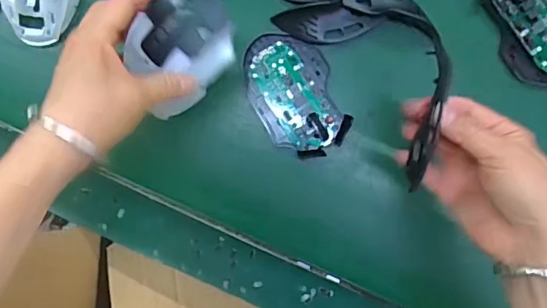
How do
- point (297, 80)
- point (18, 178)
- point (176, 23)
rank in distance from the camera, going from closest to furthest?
1. point (18, 178)
2. point (176, 23)
3. point (297, 80)

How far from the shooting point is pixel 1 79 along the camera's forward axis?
476mm

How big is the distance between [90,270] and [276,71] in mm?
252

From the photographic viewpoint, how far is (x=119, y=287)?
47.6cm

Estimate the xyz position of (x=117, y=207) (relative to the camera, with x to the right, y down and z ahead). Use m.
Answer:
(-0.141, 0.048, 0.455)

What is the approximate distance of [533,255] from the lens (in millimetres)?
312

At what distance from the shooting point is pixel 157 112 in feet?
1.328

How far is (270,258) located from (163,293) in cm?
11.6

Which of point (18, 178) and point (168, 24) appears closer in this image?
point (18, 178)

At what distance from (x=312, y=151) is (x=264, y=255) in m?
0.103

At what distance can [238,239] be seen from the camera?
457 mm

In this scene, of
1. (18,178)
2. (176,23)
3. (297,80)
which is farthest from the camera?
(297,80)

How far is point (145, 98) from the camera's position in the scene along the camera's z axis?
0.321 metres

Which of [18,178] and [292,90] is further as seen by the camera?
[292,90]

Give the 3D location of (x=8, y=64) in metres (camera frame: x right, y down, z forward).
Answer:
(-0.250, -0.084, 0.476)

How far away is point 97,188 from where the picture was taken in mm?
451

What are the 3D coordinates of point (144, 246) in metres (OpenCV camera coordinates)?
(-0.118, 0.084, 0.461)

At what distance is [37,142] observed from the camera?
0.288 metres

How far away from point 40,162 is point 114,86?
0.204 feet

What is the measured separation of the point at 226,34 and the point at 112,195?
189 mm

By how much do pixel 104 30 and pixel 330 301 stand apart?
0.974ft

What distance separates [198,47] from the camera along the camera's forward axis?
35.3cm

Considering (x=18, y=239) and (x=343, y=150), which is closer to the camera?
(x=18, y=239)
